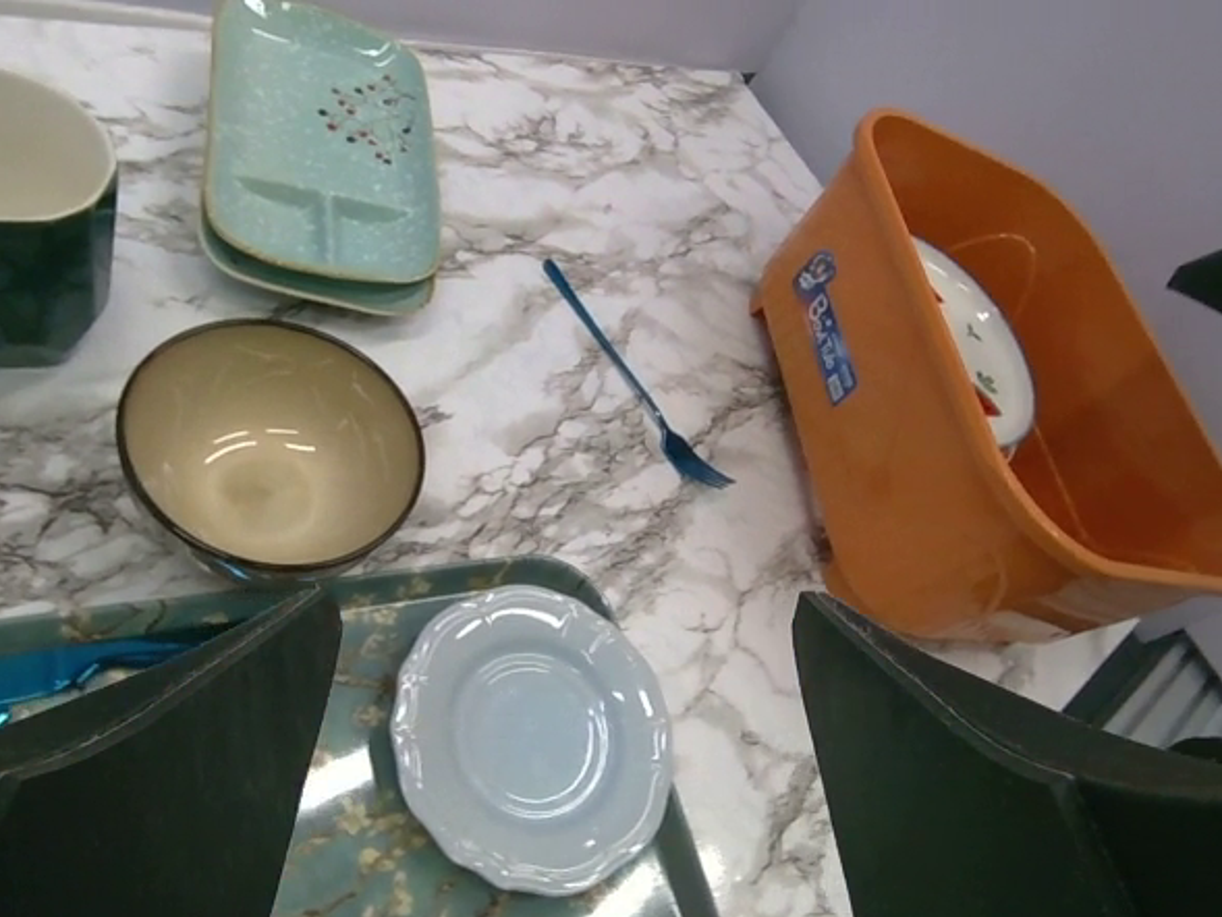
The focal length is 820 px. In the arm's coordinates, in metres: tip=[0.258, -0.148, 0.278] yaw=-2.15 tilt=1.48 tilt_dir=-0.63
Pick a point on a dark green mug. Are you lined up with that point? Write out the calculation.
Dark green mug: pixel (23, 167)
Spot straight below the gripper: (320, 856)
Offset right in the picture: about -0.172 m
Offset up in the picture: about 0.217 m
Picture right, in the arm's axes = (cos(yaw), sin(yaw)) = (cos(-2.15), sin(-2.15)) = (-0.547, -0.837)
Picture up, in the arm's axes = (-sin(yaw), cos(yaw)) = (0.837, -0.547)
Move = offset right * picture right + offset up * picture up = -0.172 * (-0.547, -0.837) + 0.217 * (0.837, -0.547) = (0.276, 0.025) m
Target = tip + move = (0.258, -0.148) + (0.276, 0.025) = (0.534, -0.123) m
Length of the move = sqrt(0.276^2 + 0.025^2) = 0.277 m
Lined up (within 0.02 m)? 0.277 >= 0.02, so no
